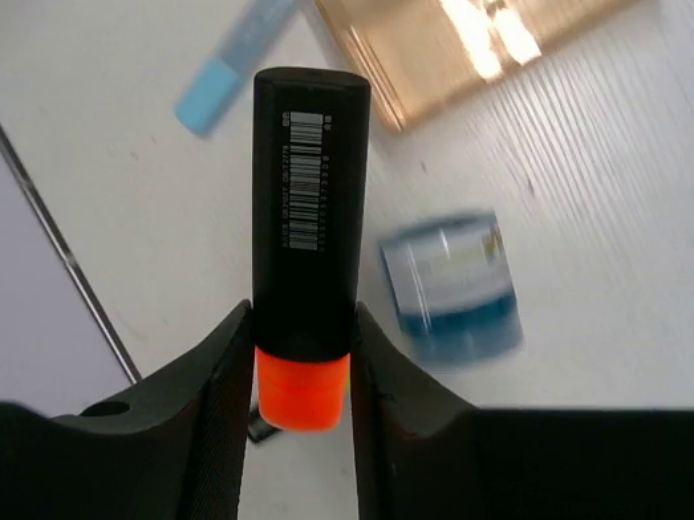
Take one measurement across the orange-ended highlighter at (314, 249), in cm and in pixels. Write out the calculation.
Actual size ~ 2.5 cm
Edge pixels: (254, 248), (359, 250)
Size in pixels = sqrt((359 - 254)**2 + (250 - 248)**2) = 105 px
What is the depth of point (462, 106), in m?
0.298
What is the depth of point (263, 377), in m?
0.146
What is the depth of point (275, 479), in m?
0.369
